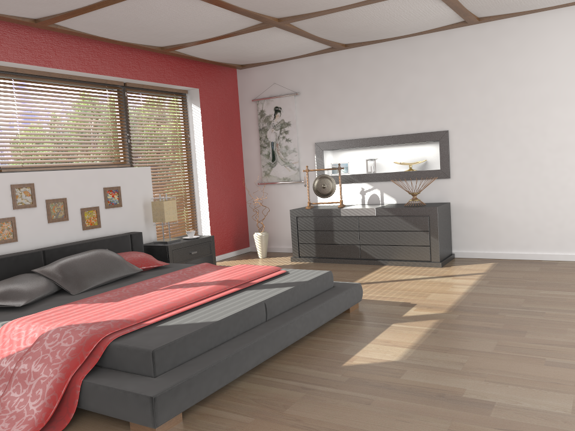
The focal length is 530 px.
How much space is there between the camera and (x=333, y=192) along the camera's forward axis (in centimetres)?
611

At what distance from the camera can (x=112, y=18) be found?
164 inches

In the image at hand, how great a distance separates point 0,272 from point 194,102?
3197 millimetres

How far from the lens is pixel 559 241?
5.26 m

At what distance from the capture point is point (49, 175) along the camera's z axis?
450 cm

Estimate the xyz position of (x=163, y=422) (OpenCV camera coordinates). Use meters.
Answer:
(-0.52, 0.87, 2.23)

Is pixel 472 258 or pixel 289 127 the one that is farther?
pixel 289 127

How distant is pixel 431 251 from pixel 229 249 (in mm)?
2627

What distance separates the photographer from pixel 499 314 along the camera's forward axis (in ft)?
11.9

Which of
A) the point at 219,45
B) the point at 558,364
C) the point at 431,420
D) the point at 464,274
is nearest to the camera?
the point at 431,420

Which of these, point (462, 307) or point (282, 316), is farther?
point (462, 307)

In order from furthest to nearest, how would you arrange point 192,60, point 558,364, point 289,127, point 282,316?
point 289,127 > point 192,60 > point 282,316 > point 558,364

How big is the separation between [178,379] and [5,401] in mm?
877

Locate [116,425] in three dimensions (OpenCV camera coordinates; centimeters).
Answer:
(-76, 94, 236)

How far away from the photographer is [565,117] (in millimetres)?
5113

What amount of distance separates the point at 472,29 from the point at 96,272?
431cm

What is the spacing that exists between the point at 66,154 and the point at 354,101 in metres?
3.20

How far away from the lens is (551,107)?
517cm

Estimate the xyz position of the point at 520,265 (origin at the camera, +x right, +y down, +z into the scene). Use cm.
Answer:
(226, 48, 518)

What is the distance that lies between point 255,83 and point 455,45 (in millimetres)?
2527

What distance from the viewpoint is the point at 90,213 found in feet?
15.9

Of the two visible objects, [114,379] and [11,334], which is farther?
[11,334]

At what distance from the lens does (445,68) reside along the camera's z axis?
18.5ft
